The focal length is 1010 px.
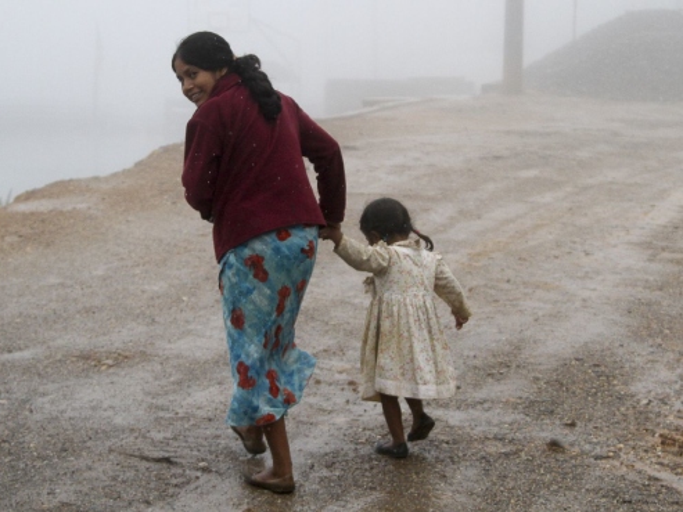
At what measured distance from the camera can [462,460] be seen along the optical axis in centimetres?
412

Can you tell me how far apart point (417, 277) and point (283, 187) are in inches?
29.3

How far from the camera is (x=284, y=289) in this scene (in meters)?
3.63

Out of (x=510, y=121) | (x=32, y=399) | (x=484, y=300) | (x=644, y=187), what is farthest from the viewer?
(x=510, y=121)

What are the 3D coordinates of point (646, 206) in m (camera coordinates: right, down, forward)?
(3.20, -0.52, 10.48)

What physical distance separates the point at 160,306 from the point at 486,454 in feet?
11.1

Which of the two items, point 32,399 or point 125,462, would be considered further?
point 32,399

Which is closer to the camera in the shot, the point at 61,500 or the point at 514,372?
the point at 61,500

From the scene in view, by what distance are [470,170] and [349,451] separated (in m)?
8.45

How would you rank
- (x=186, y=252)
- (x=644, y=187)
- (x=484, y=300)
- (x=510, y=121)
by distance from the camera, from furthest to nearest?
1. (x=510, y=121)
2. (x=644, y=187)
3. (x=186, y=252)
4. (x=484, y=300)

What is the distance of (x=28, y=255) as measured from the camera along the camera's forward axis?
8.49m

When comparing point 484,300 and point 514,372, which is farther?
point 484,300

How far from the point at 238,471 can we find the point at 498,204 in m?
7.00

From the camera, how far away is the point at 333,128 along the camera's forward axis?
16577 millimetres

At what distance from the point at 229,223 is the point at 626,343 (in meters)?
3.12

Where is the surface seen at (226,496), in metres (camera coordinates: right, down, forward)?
(-0.43, 0.89, 3.78)

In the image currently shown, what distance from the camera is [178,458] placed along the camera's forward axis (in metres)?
4.16

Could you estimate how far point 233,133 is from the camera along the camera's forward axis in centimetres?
351

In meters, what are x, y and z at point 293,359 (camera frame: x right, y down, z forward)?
(-0.18, 0.39, 3.80)

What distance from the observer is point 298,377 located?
378 cm

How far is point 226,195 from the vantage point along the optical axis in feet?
11.8

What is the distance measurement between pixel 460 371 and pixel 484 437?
41.3 inches

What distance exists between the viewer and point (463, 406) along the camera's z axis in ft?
15.9
